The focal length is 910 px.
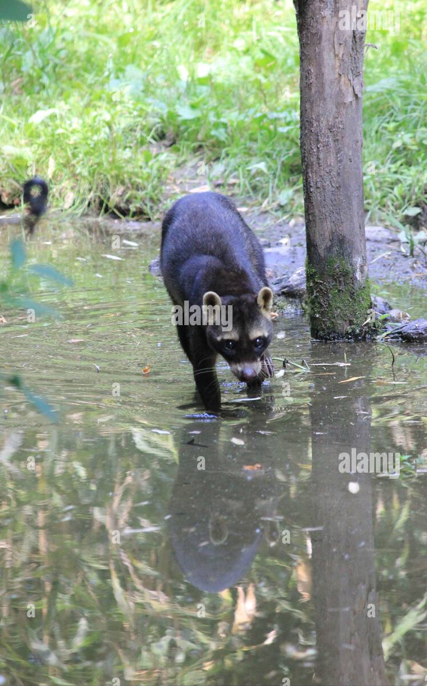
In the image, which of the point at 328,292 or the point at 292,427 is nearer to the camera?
the point at 292,427

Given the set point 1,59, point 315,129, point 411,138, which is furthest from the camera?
point 1,59

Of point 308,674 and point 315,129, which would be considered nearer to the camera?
point 308,674

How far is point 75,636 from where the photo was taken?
290 centimetres

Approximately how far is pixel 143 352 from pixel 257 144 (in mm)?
4607

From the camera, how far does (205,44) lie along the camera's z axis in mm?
12600

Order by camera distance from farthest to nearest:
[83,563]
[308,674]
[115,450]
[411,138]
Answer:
[411,138]
[115,450]
[83,563]
[308,674]

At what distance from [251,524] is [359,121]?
3.34 meters

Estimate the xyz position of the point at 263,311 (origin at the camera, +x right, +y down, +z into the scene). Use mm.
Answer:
(279, -174, 5113)

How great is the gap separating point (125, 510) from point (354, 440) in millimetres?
1253

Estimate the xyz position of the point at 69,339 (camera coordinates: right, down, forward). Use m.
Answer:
(-1.01, -0.02, 6.43)

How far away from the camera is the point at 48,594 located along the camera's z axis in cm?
310

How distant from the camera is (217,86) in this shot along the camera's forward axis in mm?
11071

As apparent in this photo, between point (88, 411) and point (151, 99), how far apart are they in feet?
23.8

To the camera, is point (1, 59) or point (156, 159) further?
point (1, 59)

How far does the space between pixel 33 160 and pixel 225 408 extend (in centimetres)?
637

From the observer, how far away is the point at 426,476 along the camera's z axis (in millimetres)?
3932

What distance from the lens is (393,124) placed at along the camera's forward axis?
9453 millimetres

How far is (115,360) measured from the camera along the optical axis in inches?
233

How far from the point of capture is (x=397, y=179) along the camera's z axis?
9.06 m

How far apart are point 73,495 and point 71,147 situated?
7.31 m

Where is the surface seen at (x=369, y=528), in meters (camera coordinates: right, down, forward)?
(0.60, 0.71, 3.51)

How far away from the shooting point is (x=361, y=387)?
523 centimetres
